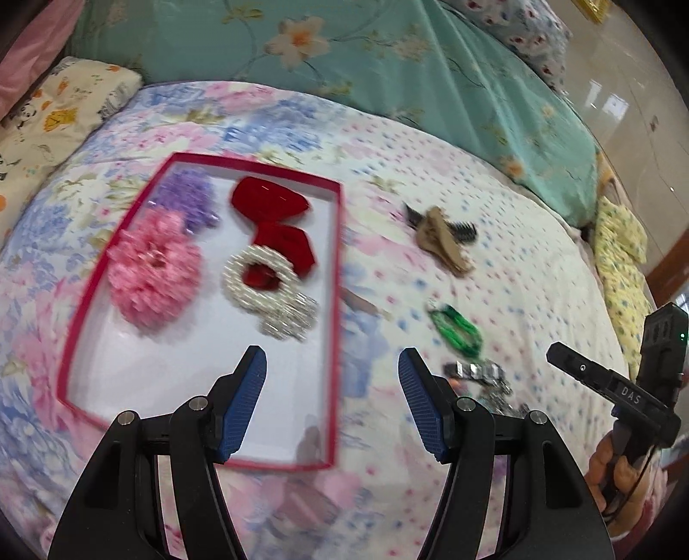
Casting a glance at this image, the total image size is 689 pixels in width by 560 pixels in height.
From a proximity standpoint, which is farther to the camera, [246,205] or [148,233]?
[246,205]

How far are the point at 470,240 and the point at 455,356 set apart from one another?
20.4cm

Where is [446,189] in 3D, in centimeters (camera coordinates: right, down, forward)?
(21.2, -17.4, 44.2)

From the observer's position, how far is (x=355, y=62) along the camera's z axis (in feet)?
1.126

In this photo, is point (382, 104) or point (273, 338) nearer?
point (273, 338)

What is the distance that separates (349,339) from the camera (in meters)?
0.234

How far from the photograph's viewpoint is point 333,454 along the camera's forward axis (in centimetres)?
16.1

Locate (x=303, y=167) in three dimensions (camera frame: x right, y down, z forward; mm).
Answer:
(-39, -158, 338)

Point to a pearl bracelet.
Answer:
(267, 280)

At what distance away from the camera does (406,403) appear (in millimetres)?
215

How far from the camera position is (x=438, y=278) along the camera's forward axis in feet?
1.031

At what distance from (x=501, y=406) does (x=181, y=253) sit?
14.06 inches

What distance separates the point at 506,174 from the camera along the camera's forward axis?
0.547 metres

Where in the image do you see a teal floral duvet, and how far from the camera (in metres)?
[345, 56], 0.333 metres

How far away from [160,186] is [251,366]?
0.221m

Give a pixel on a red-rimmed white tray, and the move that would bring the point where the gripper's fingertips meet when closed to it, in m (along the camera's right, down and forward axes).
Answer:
(333, 259), offset (0.002, -0.059, 0.132)

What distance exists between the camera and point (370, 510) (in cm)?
15.2

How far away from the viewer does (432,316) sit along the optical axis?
28.3cm

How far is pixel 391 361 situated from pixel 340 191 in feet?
0.639

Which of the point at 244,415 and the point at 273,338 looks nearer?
the point at 244,415
